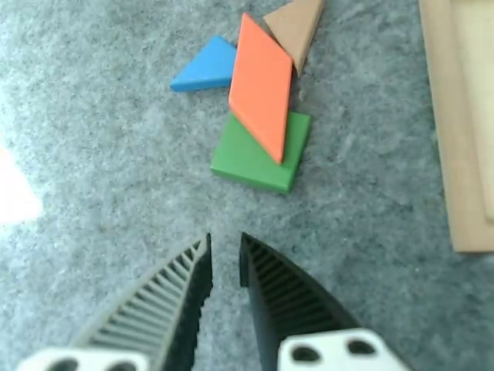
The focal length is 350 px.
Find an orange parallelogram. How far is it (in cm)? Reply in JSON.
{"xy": [261, 85], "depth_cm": 14.8}
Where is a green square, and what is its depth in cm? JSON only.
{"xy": [251, 158], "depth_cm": 14.4}
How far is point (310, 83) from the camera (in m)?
0.146
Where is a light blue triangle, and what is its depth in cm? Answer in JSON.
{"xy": [204, 69], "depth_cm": 15.2}
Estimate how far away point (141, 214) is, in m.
0.153
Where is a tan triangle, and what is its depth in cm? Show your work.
Location: (297, 23)
Edge pixels: (264, 20), (313, 37)
Apparent size = √((313 − 264)² + (37 − 20)²) = 52 px
Physical size ≈ 2.3 cm
Distance from the camera = focal length × physical size / apparent size = 350 × 2.3 / 52 = 15.5 cm
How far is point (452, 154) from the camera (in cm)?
13.5
